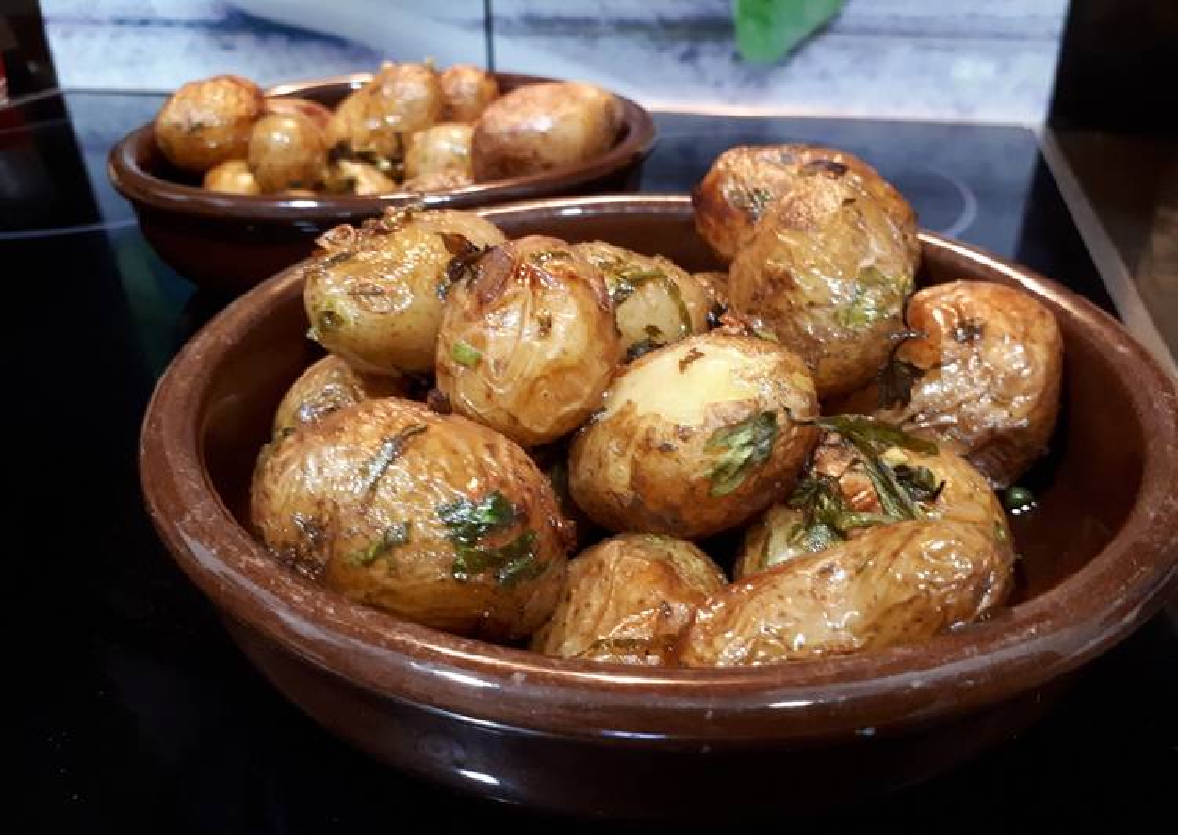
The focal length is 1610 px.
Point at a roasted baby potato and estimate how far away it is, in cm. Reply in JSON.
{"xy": [854, 595], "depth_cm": 25.6}
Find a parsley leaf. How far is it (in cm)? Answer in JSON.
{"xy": [741, 451], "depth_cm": 28.2}
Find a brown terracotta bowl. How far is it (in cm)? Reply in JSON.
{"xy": [295, 223], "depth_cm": 42.8}
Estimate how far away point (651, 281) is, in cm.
32.6
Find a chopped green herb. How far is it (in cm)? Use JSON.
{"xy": [874, 433], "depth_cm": 29.8}
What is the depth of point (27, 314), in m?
0.493
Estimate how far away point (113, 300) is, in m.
0.499
